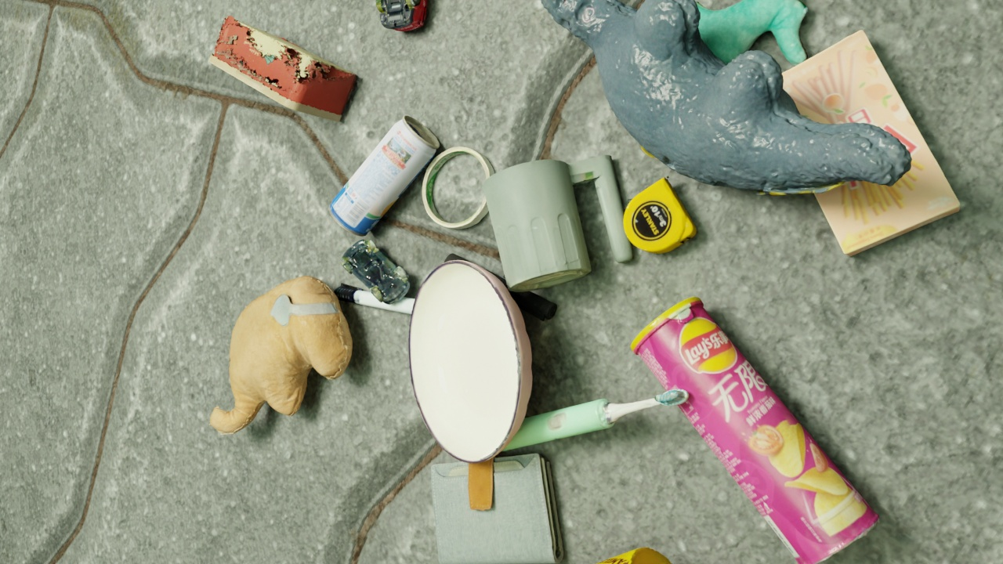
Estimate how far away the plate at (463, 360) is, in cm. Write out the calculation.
Opposite edges: (464, 259), (473, 462)
Actual size ≈ 19.5 cm
Size in pixels = sqrt((473 - 464)^2 + (462 - 259)^2) = 203 px
Focal length ≈ 720 px
Distance = focal length * actual size / size in pixels = 720 * 19.5 / 203 = 69.2 cm
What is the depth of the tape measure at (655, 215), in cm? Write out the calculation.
Opposite edges: (638, 193), (672, 250)
Actual size ≈ 5.9 cm
Size in pixels = sqrt((672 - 638)^2 + (250 - 193)^2) = 66 px
Distance = focal length * actual size / size in pixels = 720 * 5.9 / 66 = 64.4 cm
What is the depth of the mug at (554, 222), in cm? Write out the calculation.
Opposite edges: (494, 234), (622, 204)
Actual size ≈ 12.1 cm
Size in pixels = sqrt((622 - 494)^2 + (234 - 204)^2) = 131 px
Distance = focal length * actual size / size in pixels = 720 * 12.1 / 131 = 66.5 cm
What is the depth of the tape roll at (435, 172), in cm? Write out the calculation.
Opposite edges: (458, 146), (458, 229)
Actual size ≈ 8.8 cm
Size in pixels = 229 - 146 = 83 px
Distance = focal length * actual size / size in pixels = 720 * 8.8 / 83 = 76.3 cm
